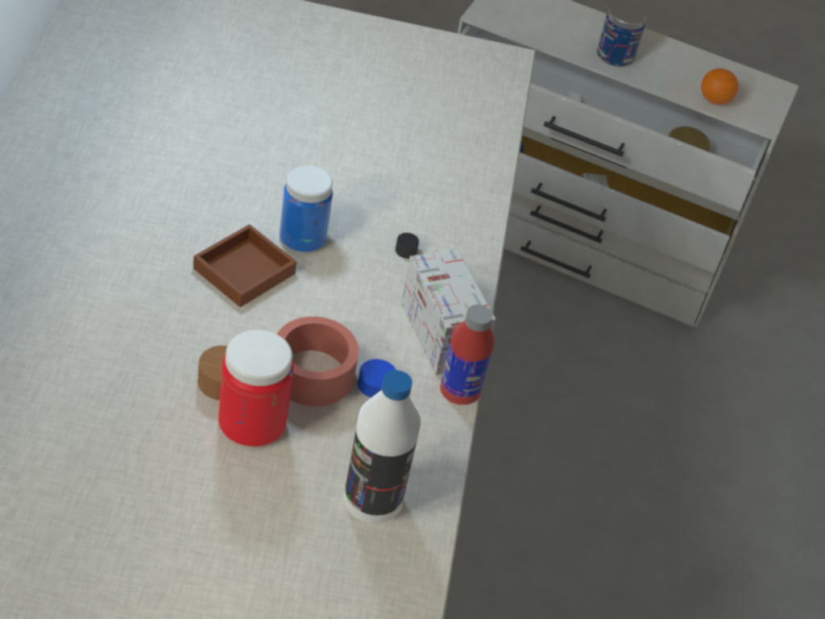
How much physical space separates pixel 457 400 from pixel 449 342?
0.228 feet

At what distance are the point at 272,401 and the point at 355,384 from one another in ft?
0.543

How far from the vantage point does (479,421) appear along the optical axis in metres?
2.904

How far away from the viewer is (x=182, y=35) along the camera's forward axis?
212.7 cm

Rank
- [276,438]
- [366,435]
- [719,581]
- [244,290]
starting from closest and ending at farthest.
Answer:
[366,435] → [276,438] → [244,290] → [719,581]

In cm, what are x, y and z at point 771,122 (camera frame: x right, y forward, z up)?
(71.0, 284.0, 36.9)

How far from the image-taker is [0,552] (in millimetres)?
1471

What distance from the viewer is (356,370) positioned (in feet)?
5.629

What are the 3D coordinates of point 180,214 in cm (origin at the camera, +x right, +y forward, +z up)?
(-30.1, 185.8, 12.3)

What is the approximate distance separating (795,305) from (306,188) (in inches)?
71.61

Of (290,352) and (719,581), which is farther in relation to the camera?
(719,581)

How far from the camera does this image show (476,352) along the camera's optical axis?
1.637 metres

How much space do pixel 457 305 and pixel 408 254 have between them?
184mm

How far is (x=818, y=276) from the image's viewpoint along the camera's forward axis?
11.050 ft

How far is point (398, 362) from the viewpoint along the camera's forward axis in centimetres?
173.5

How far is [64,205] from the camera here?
1839mm

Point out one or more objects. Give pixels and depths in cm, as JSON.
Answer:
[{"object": "cap", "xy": [407, 245], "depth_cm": 185.2}, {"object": "jar", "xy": [255, 388], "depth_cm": 153.9}]

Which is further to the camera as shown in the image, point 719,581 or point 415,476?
point 719,581
